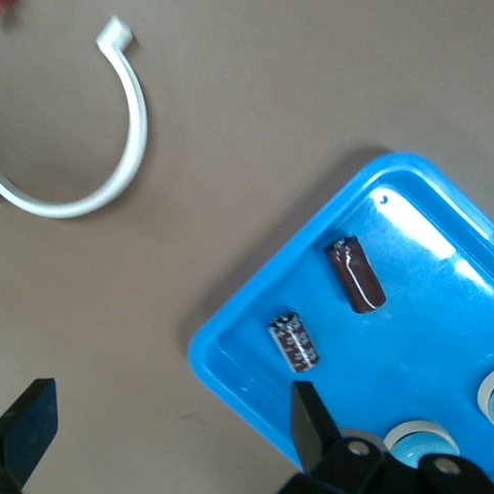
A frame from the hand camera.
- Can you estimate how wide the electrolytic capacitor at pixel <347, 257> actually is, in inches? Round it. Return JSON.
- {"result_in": 1}
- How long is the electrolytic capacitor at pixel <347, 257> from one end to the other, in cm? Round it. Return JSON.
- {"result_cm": 6}
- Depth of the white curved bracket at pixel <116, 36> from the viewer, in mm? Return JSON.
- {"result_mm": 312}
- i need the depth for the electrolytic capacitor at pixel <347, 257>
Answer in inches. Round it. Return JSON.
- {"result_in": 13}
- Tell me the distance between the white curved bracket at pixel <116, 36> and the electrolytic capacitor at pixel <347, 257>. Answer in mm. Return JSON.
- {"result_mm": 255}
